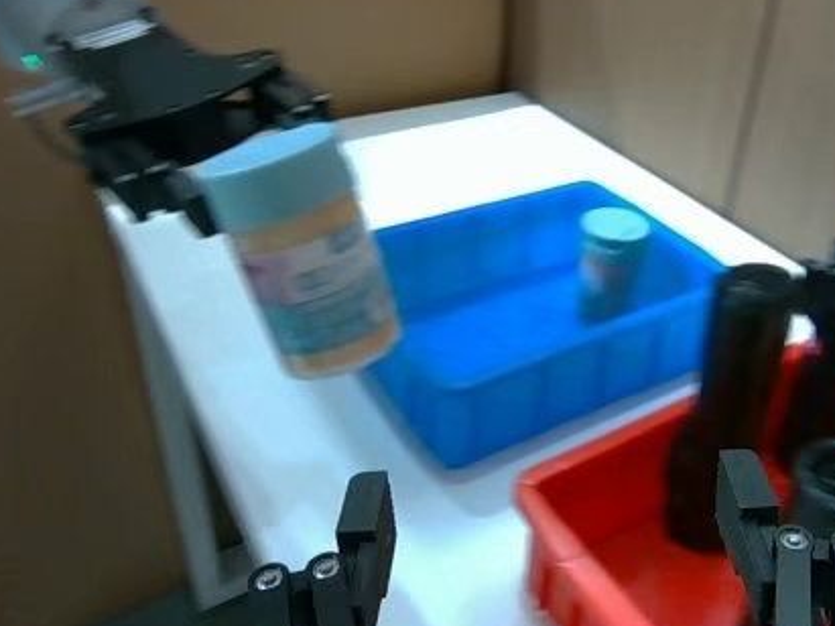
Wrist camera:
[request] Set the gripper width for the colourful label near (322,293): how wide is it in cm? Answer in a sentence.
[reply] The span of the colourful label near (322,293) from edge to edge is 4.2 centimeters.
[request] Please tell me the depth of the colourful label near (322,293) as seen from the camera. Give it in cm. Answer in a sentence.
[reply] The picture puts the colourful label near (322,293) at a depth of 27.0 centimeters.
